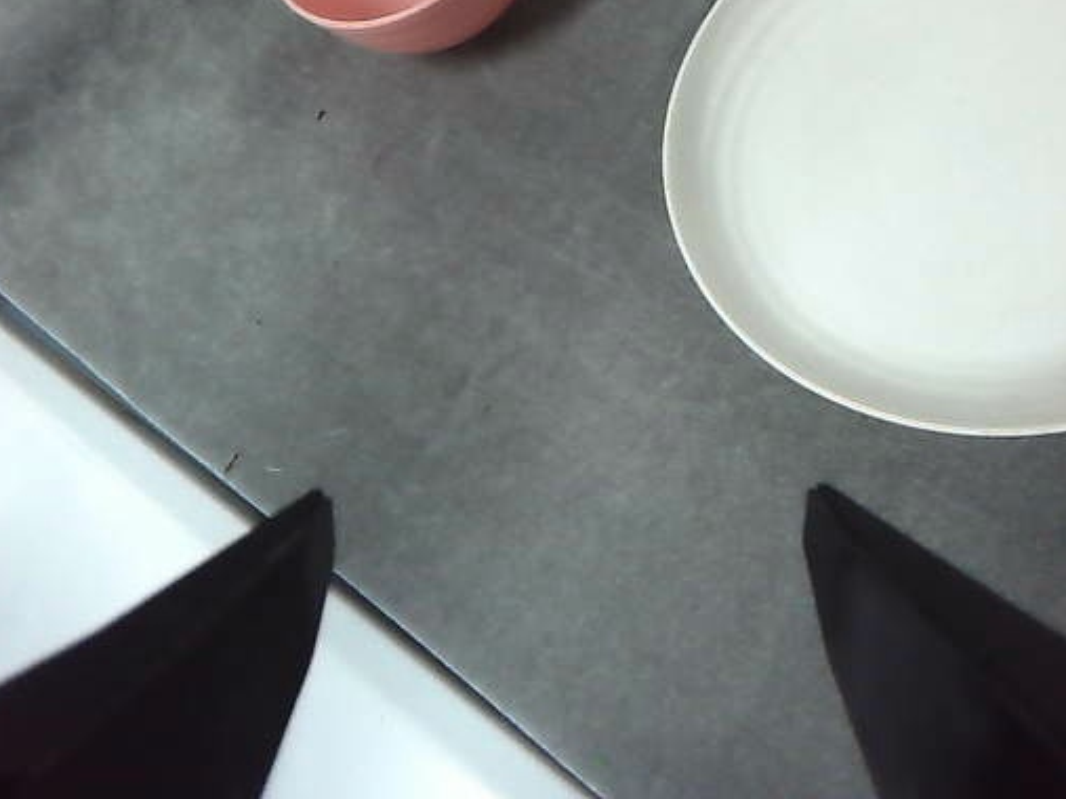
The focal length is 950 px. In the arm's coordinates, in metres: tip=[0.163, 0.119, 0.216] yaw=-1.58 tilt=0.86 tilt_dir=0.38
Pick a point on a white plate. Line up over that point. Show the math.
White plate: pixel (943, 120)
Where the gripper would land: (820, 625)
Offset right in the image: about 0.057 m
Offset up in the image: about 0.159 m
Image right, in the arm's axes = (cos(yaw), sin(yaw)) = (cos(-1.58), sin(-1.58)) = (-0.009, -1.000)
Image up, in the arm's axes = (-sin(yaw), cos(yaw)) = (1.000, -0.009)
Move = offset right * image right + offset up * image up = 0.057 * (-0.009, -1.000) + 0.159 * (1.000, -0.009) = (0.158, -0.058) m
Target = tip + move = (0.163, 0.119) + (0.158, -0.058) = (0.321, 0.061) m
Length of the move = sqrt(0.158^2 + (-0.058)^2) = 0.168 m
Lined up to begin with (within 0.02 m)? 0.168 >= 0.02, so no
